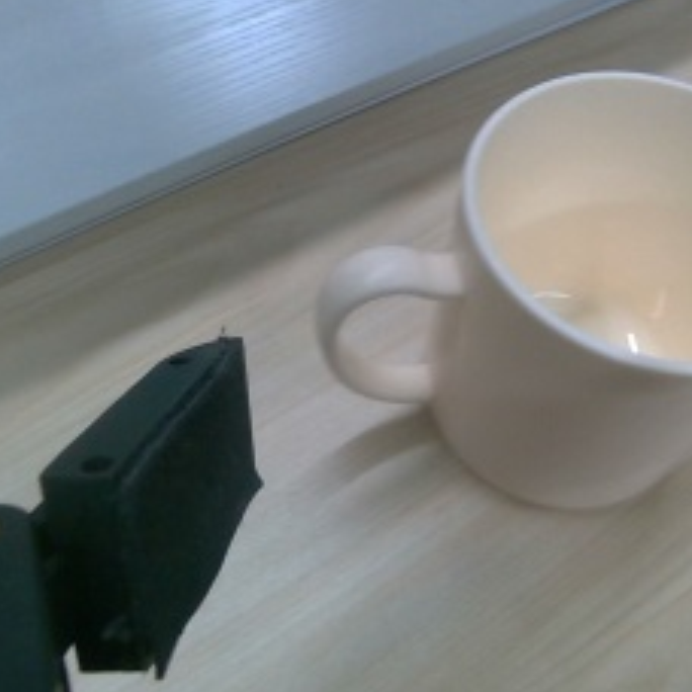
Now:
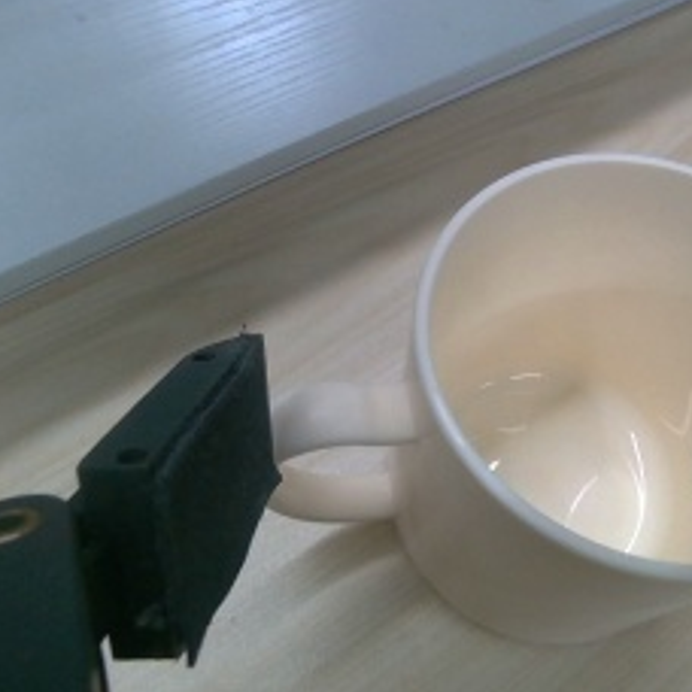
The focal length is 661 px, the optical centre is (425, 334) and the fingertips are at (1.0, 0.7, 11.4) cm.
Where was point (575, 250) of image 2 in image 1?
[589, 166]
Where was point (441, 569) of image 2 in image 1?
[476, 447]
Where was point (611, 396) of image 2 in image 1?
[626, 303]
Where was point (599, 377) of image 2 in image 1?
[614, 289]
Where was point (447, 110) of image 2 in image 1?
[463, 74]
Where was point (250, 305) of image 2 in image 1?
[295, 237]
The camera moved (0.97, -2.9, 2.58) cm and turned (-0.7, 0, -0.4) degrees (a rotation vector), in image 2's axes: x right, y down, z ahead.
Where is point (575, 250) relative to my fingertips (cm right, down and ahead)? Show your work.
Match in image 1: (589, 166)
Lens distortion: small
With the camera's turn undone = (589, 166) rotated by (0.7, 0, 0.4) degrees = (591, 159)
Disparity in y = 159 − 250 = -91 px
Pixels from centre = 159 − 334 = -175 px
Depth = (focal length × move down − pixels from centre × move ahead) / disparity = (661 × (-2.9) − (-175) × 2.58) / (-91) = (-1916.9 − (-451.5)) / (-91) = -1465.4 / (-91) = 16.1 cm
Right of the camera = (x − centre x) × depth / focal length = (575 − 425) × 16.1 / 661 = 3.7 cm
Down from the camera = (y − centre y) × depth / focal length = (250 − 334) × 16.1 / 661 = -2.0 cm
Offset = (right, down, depth) − fingertips = (3.7, -2.0, 16.1) − (1.0, 0.7, 11.4) = (2.7, -2.7, 4.7) cm
Between the fingers? no
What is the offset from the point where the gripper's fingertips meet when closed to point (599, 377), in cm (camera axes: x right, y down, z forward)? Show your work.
Match in image 1: (614, 289)
Lens distortion: small
With the camera's turn undone = (614, 289) rotated by (0.7, 0, 0.4) degrees = (615, 282)
Disparity in y = 282 − 377 = -95 px
Pixels from centre = 282 − 334 = -52 px
Depth = (focal length × move down − pixels from centre × move ahead) / disparity = (661 × (-2.9) − (-52) × 2.58) / (-95) = (-1916.9 − (-134.16)) / (-95) = -1782.74 / (-95) = 18.8 cm
Right of the camera = (x − centre x) × depth / focal length = (599 − 425) × 18.8 / 661 = 4.9 cm
Down from the camera = (y − centre y) × depth / focal length = (377 − 334) × 18.8 / 661 = 1.2 cm
Offset = (right, down, depth) − fingertips = (4.9, 1.2, 18.8) − (1.0, 0.7, 11.4) = (3.9, 0.5, 7.4) cm
Between the fingers? no
